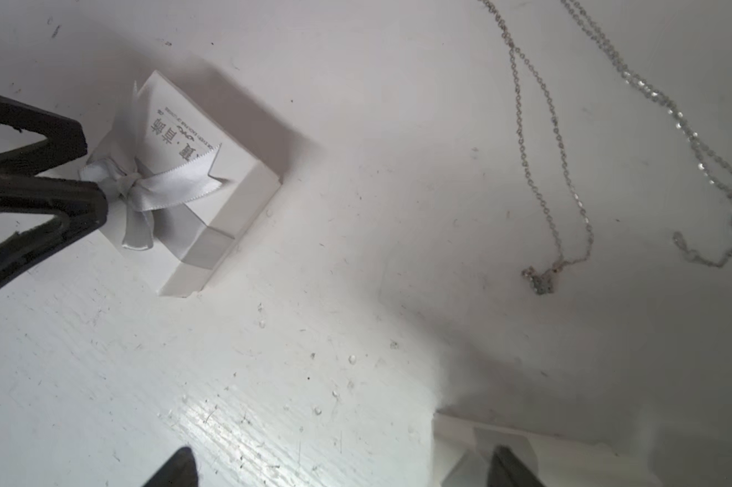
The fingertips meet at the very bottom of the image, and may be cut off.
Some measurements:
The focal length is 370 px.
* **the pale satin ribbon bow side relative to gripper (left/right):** left
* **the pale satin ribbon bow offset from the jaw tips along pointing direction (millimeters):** 103
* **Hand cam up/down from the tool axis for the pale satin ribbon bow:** up
